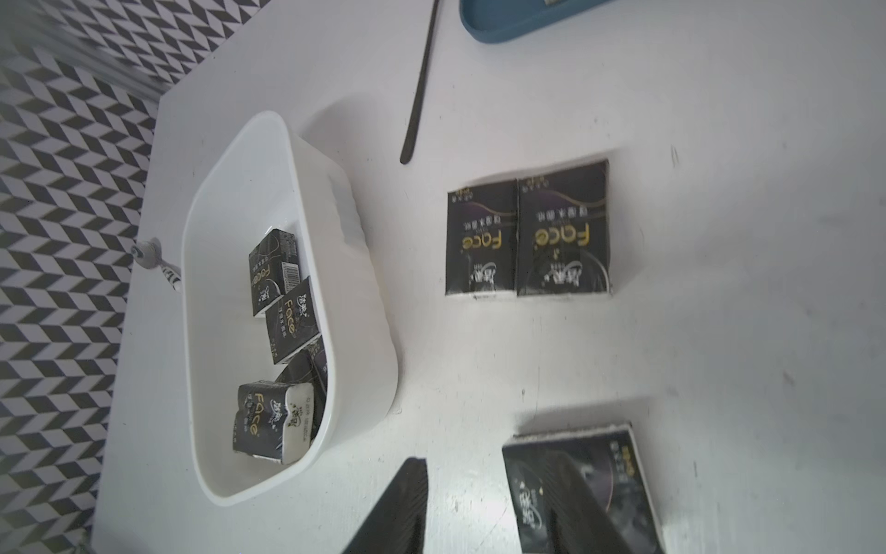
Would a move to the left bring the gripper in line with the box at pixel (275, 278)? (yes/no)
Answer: yes
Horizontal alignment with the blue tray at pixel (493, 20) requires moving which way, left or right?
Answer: Right for the blue tray at pixel (493, 20).
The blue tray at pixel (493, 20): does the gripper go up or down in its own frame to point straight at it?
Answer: Move up.
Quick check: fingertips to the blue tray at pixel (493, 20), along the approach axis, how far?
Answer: About 7.8 in along the axis.
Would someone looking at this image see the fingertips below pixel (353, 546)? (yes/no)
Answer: No.
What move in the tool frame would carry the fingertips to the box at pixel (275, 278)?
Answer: You'd move 6.4 in to the left, 1.1 in down and 7.1 in forward.
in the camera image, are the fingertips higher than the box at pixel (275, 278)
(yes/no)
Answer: No.
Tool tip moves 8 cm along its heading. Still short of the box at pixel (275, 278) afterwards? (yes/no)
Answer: yes
